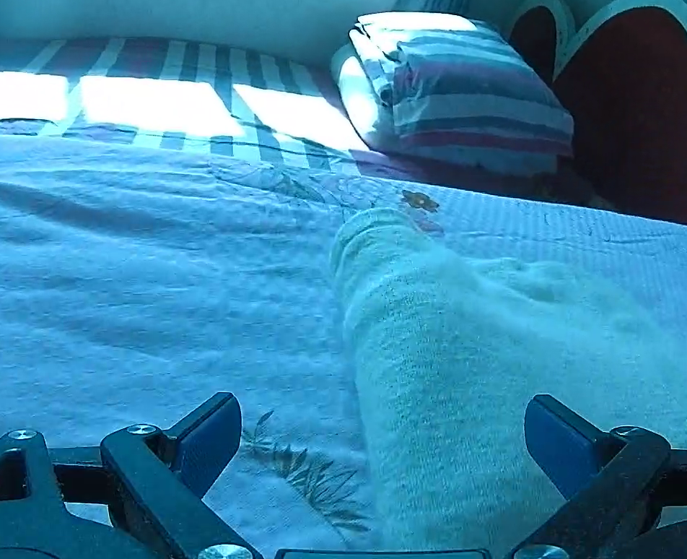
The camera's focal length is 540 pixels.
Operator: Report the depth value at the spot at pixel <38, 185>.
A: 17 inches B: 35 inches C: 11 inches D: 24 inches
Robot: C
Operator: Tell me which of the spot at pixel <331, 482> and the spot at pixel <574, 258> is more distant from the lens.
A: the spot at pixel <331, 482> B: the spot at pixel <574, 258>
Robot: B
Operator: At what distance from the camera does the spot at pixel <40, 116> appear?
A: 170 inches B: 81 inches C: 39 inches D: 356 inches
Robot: C
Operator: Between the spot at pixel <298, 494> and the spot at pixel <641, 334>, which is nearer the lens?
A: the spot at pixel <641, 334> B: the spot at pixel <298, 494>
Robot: B
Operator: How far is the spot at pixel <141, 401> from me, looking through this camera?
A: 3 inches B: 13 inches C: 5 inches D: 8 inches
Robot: D
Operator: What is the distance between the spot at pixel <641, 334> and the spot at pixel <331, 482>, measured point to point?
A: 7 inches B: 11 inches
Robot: A
